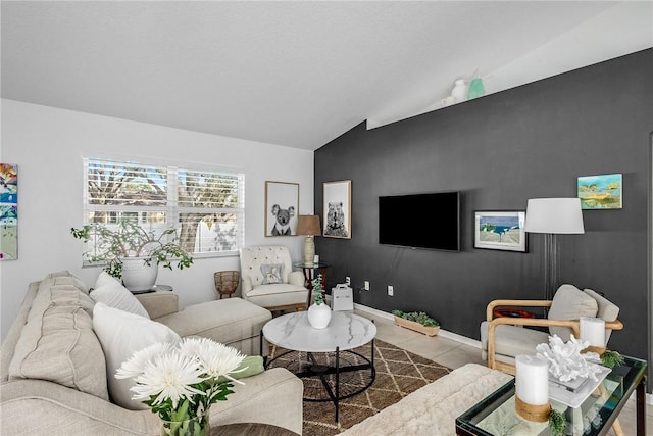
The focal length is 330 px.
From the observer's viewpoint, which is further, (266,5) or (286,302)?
(286,302)

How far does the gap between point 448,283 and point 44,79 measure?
4289 mm

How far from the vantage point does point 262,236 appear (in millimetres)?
4820

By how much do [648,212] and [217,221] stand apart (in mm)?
4326

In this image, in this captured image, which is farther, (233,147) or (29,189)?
(233,147)

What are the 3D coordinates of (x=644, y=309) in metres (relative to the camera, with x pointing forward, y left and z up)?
(2.40, -2.33, -0.67)

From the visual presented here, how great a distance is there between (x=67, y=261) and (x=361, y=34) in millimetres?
3575

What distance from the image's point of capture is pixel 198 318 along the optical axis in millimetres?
2666

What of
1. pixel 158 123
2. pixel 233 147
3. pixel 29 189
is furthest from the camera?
pixel 233 147

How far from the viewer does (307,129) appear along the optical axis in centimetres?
454

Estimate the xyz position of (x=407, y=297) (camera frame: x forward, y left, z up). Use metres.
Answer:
(4.01, -0.99, -0.97)

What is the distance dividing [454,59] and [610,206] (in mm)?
1908

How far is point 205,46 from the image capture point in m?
2.64

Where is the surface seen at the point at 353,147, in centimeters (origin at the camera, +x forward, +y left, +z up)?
(474, -39, 102)

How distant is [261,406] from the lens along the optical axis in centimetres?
129

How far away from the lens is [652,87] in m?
2.38

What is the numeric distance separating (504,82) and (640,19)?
1.00 m

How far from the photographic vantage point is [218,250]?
175 inches

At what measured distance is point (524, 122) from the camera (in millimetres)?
3037

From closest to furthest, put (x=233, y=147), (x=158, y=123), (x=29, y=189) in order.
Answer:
(x=29, y=189), (x=158, y=123), (x=233, y=147)

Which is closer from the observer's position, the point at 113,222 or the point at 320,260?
the point at 113,222

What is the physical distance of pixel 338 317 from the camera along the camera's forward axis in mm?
2883

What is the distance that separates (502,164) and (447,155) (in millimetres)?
608
